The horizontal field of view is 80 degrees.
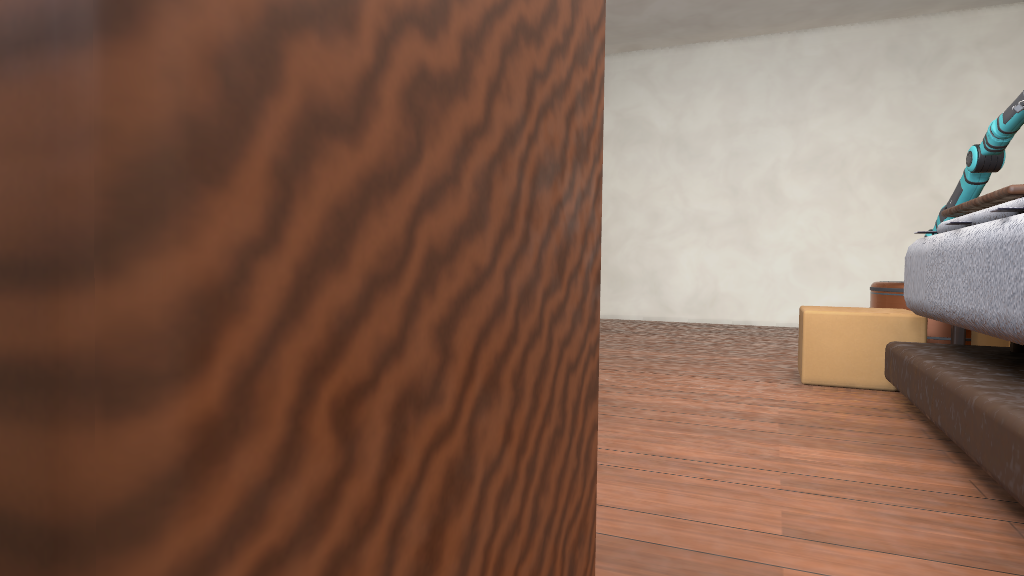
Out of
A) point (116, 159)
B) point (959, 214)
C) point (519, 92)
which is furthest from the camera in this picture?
point (959, 214)

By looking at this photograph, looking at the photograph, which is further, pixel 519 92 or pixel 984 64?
pixel 984 64

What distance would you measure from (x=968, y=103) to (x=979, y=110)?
97mm

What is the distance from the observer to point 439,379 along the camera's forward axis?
1.026ft

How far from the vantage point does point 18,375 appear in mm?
175

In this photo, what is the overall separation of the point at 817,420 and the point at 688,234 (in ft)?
13.098

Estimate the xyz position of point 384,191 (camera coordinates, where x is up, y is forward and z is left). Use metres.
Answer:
(0.041, 0.265, 0.055)

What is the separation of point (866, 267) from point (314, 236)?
19.367 ft

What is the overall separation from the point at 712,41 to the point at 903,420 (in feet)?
15.130

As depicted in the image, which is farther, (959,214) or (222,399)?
(959,214)

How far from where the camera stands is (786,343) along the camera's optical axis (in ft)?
13.761

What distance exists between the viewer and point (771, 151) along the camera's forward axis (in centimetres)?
552.1

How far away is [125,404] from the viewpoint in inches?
6.73

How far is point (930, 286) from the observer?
1.894 meters

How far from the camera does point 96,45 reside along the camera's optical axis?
0.544 ft

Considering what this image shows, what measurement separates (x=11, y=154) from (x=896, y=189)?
6056 millimetres

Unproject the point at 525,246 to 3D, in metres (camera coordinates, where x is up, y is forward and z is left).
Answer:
(0.028, 0.416, -0.009)

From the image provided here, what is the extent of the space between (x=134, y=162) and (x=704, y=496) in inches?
52.41

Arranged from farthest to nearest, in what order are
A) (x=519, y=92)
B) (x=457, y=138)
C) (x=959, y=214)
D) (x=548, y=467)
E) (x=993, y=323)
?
(x=959, y=214) → (x=993, y=323) → (x=548, y=467) → (x=519, y=92) → (x=457, y=138)

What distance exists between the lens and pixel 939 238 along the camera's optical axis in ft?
6.180

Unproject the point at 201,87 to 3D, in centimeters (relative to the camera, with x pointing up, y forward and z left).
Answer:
(5.9, 18.1, 9.1)

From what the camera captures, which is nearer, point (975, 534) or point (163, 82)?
point (163, 82)

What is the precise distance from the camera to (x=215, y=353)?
18.6cm
